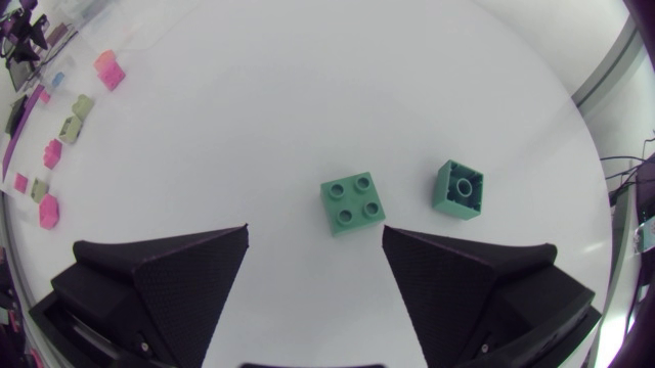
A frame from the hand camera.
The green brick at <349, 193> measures 3.2 cm across.
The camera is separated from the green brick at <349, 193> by 13.6 cm.
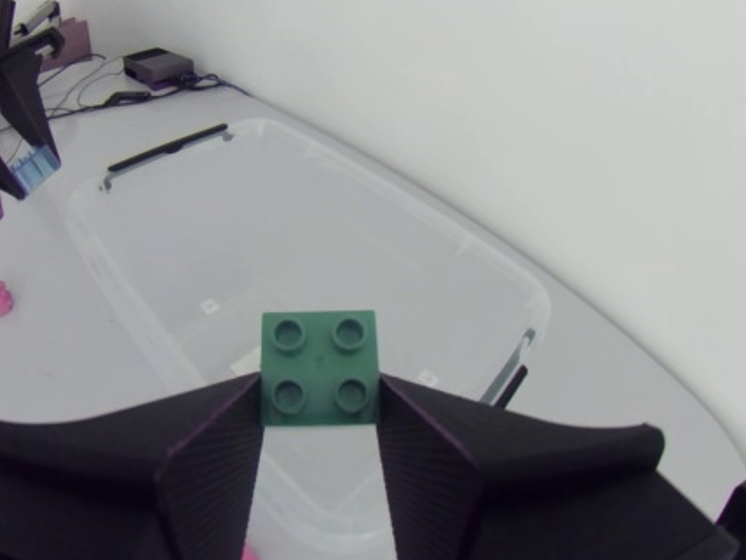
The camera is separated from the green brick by 10.1 cm.
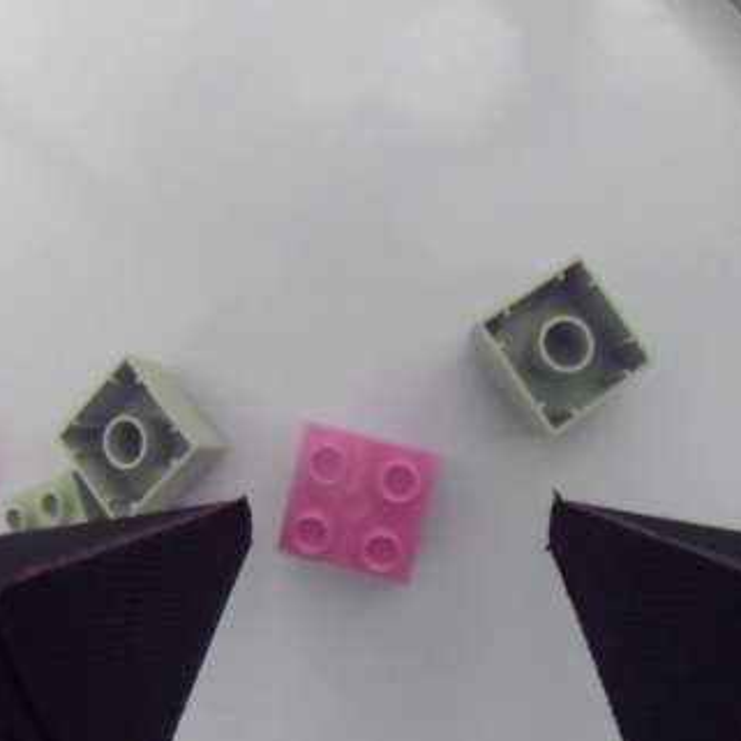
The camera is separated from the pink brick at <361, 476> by 11.6 cm.
